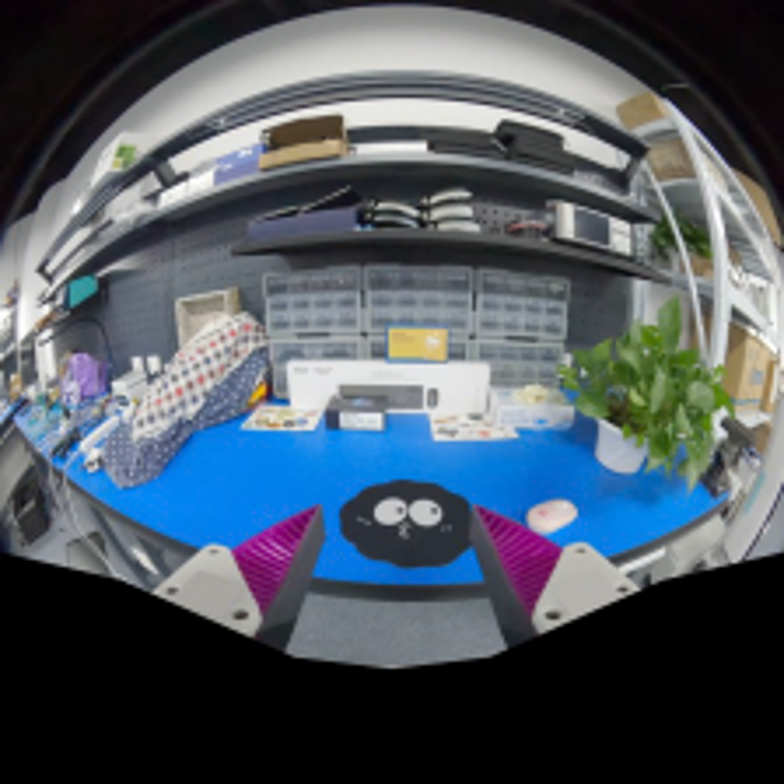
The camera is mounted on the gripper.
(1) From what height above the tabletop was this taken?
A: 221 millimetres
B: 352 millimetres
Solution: B: 352 millimetres
